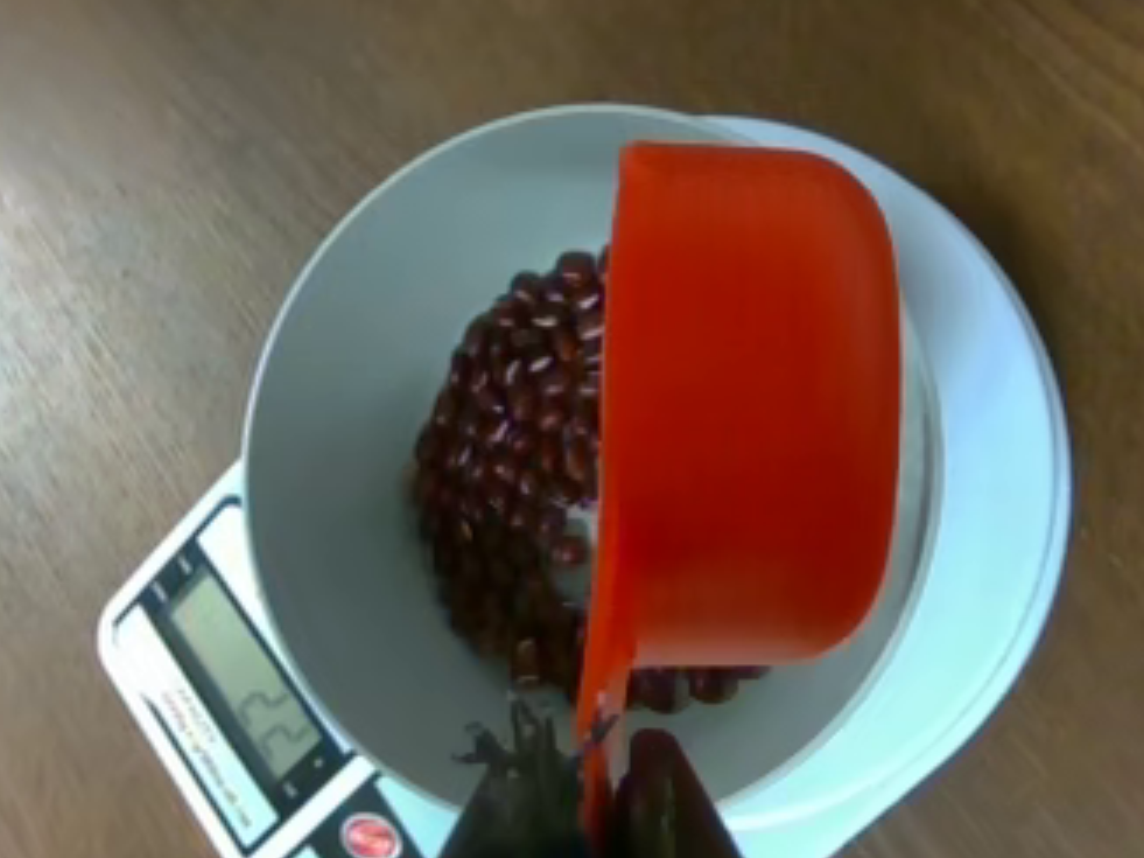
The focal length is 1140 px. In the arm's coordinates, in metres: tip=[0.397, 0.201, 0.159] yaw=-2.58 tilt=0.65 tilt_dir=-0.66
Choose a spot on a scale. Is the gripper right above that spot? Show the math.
Scale: pixel (327, 838)
Spot straight below the gripper: (769, 676)
Offset right in the image ≈ -0.108 m
Offset up in the image ≈ -0.043 m
Image right, in the arm's axes = (cos(yaw), sin(yaw)) = (cos(-2.58), sin(-2.58)) = (-0.846, -0.533)
Image up, in the arm's axes = (-sin(yaw), cos(yaw)) = (0.533, -0.846)
Move = offset right · image right + offset up · image up = -0.108 · (-0.846, -0.533) + (-0.043) · (0.533, -0.846) = (0.068, 0.094) m
Target = tip + move = (0.397, 0.201) + (0.068, 0.094) = (0.465, 0.295) m
Length of the move = √(0.068² + 0.094²) = 0.116 m
Lined up (within 0.02 m)? 0.116 ≥ 0.02, so no
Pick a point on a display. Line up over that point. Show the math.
Display: pixel (236, 656)
Spot straight below the gripper: (769, 676)
Offset right in the image ≈ -0.134 m
Offset up in the image ≈ -0.002 m
Image right, in the arm's axes = (cos(yaw), sin(yaw)) = (cos(-2.58), sin(-2.58)) = (-0.846, -0.533)
Image up, in the arm's axes = (-sin(yaw), cos(yaw)) = (0.533, -0.846)
Move = offset right · image right + offset up · image up = -0.134 · (-0.846, -0.533) + (-0.002) · (0.533, -0.846) = (0.112, 0.073) m
Target = tip + move = (0.397, 0.201) + (0.112, 0.073) = (0.509, 0.274) m
Length of the move = √(0.112² + 0.073²) = 0.134 m
Lined up before the move (within 0.02 m)? 0.134 ≥ 0.02, so no
